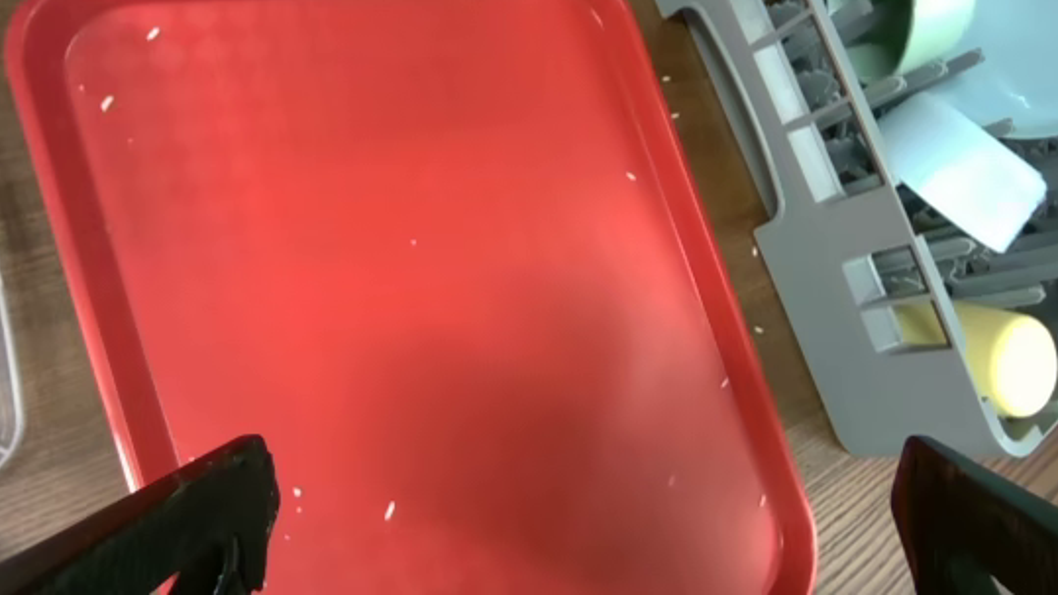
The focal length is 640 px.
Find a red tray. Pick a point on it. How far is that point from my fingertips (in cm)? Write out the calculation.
Where the fingertips would meet: at (583, 469), depth ≈ 9.5 cm
Red tray: at (395, 270), depth ≈ 30.0 cm
Ahead = object depth - fingertip depth = 30.0 - 9.5 = 20.5 cm
Right of the fingertips ≈ -9.1 cm
Down from the fingertips ≈ -2.2 cm
Distance = sqrt(ahead^2 + right^2 + down^2) = sqrt(20.5^2 + (-9.1)^2 + (-2.2)^2) = 22.5 cm
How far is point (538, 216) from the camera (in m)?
0.343
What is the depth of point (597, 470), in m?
0.327
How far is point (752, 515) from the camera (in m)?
0.366
